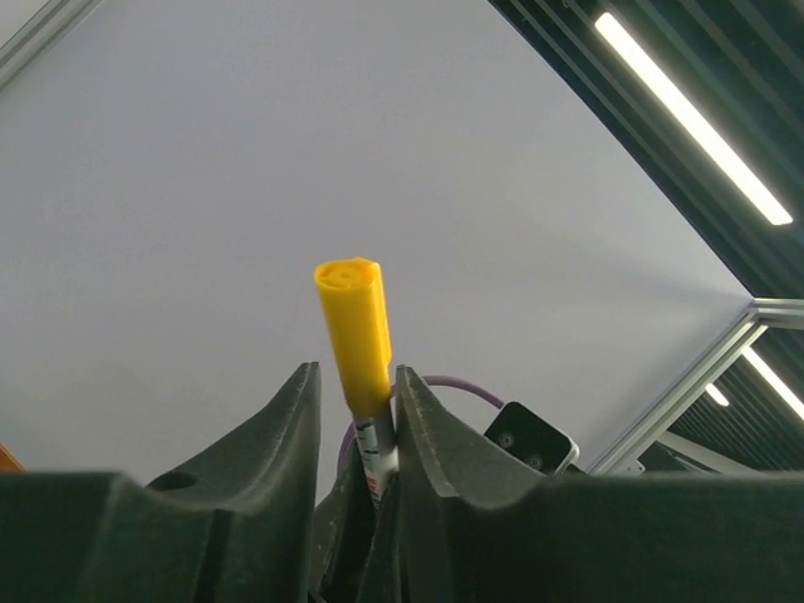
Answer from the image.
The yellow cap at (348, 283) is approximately 0.012 metres in width.
